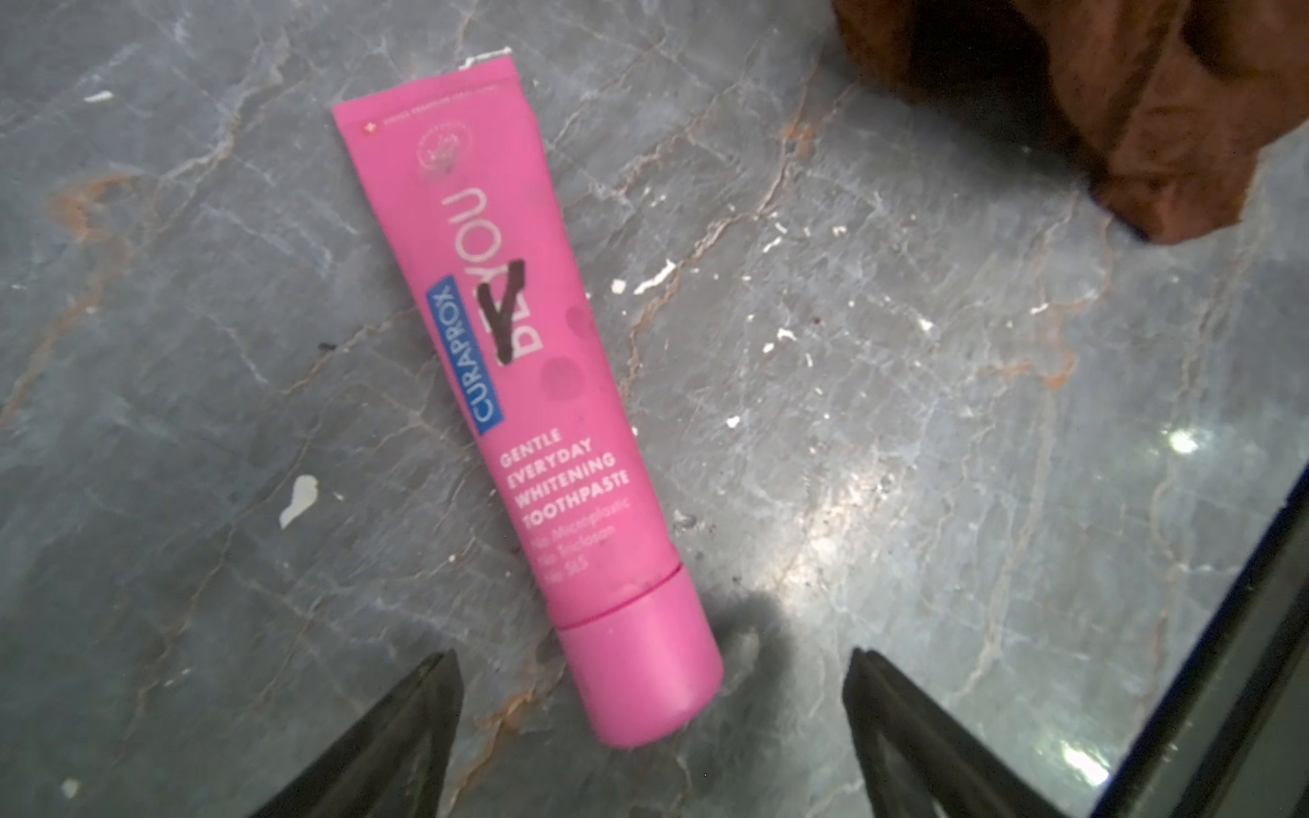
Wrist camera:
relative to the pink toothpaste tube, is the brown terry cloth @ 1179,80 left or right in the picture? Answer: Right
Is the width of the pink toothpaste tube shorter than 7 centimetres? Answer: Yes
